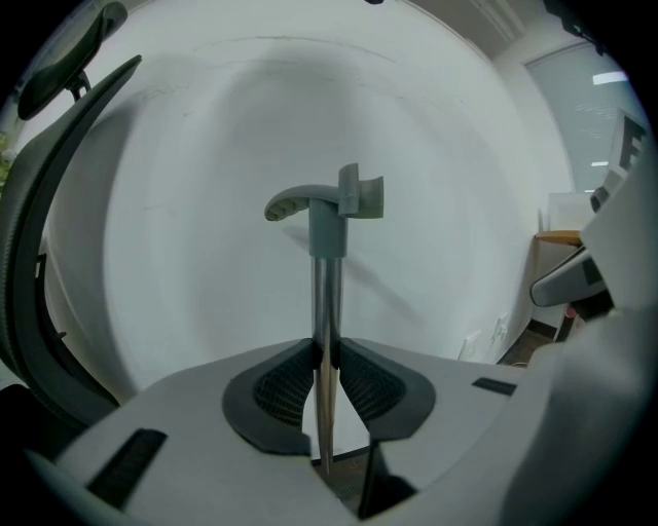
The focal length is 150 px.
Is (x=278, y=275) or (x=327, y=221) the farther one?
(x=278, y=275)

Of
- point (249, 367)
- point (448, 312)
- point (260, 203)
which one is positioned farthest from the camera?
point (448, 312)

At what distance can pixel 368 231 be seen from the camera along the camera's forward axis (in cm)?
18.9

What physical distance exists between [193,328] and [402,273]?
0.28 metres

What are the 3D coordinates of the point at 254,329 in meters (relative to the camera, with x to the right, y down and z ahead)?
(-0.087, 0.077, 0.164)

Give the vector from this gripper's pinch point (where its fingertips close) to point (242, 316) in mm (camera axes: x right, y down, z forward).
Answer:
(-108, 7, 49)

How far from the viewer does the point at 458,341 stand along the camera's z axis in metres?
0.28

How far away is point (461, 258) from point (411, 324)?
161 millimetres

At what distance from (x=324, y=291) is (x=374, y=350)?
4.7 cm

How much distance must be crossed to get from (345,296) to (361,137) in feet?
0.70

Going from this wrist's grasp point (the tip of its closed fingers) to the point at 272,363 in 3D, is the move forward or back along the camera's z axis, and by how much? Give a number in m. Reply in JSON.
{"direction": "back", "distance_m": 0.040}

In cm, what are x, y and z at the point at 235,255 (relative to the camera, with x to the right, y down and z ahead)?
(-10.0, -0.9, 15.2)

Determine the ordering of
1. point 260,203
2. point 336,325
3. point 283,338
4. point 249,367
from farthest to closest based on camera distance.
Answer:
point 283,338
point 260,203
point 336,325
point 249,367

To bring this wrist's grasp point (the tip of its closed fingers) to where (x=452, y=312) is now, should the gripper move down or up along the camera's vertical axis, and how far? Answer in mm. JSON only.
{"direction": "down", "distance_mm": 45}

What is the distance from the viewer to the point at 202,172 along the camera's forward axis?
13.0cm

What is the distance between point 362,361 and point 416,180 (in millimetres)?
249

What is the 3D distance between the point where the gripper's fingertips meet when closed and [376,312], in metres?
0.11

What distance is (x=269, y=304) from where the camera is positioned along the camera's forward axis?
166 mm

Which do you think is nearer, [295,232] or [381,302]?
[295,232]

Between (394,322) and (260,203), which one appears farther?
(394,322)

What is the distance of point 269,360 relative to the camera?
0.07 metres

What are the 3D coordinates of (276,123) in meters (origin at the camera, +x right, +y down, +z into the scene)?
(-0.065, -0.171, 0.145)

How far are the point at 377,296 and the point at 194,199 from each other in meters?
0.25

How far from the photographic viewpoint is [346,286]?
18.9 cm

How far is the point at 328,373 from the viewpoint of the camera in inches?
3.85

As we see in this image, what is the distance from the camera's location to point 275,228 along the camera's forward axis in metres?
0.16

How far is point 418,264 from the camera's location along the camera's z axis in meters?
0.22
